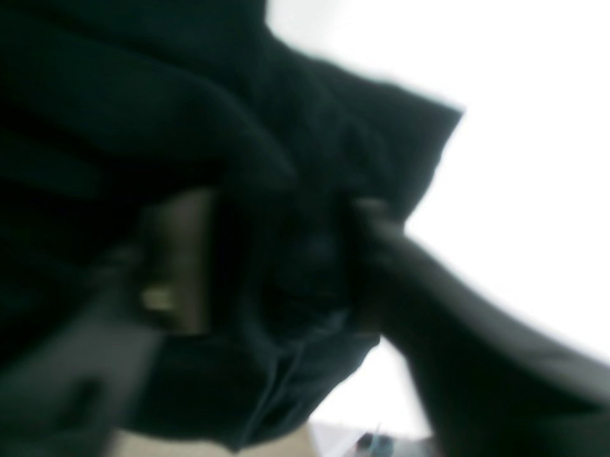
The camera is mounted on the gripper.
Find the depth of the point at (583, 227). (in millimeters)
approximately 246 mm
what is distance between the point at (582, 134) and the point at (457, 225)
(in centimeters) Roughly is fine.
approximately 10 cm
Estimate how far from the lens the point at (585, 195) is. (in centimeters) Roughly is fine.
approximately 24 cm
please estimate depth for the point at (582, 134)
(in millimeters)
approximately 228 mm
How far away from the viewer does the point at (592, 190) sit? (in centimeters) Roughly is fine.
approximately 24 cm
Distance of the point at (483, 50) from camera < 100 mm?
no
